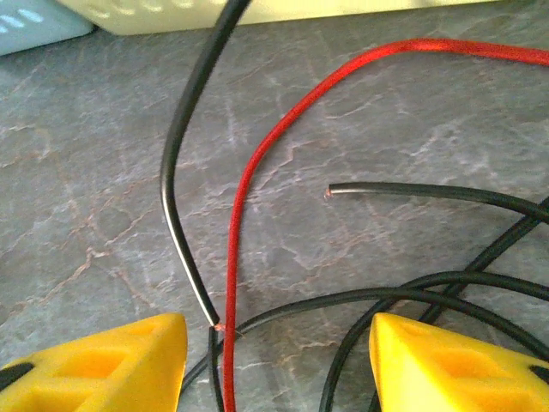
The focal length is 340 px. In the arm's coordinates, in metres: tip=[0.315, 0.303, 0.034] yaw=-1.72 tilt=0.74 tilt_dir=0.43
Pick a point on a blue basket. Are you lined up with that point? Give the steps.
Blue basket: at (31, 23)
Going straight down, the gripper lands at: (301, 319)
Error right in the picture ≈ -0.126 m
Error up in the picture ≈ 0.129 m
Picture right, in the arm's axes = (cos(yaw), sin(yaw)) = (cos(-1.72), sin(-1.72)) = (-0.149, -0.989)
Picture up, in the arm's axes = (-sin(yaw), cos(yaw)) = (0.989, -0.149)
Move = error right × picture right + error up × picture up = -0.126 × (-0.149, -0.989) + 0.129 × (0.989, -0.149) = (0.146, 0.105) m
New position = tip + move = (0.315, 0.303) + (0.146, 0.105) = (0.461, 0.408) m
Distance to move = √(0.146² + 0.105²) = 0.180 m
Lined up (within 0.02 m)? 0.180 ≥ 0.02, so no
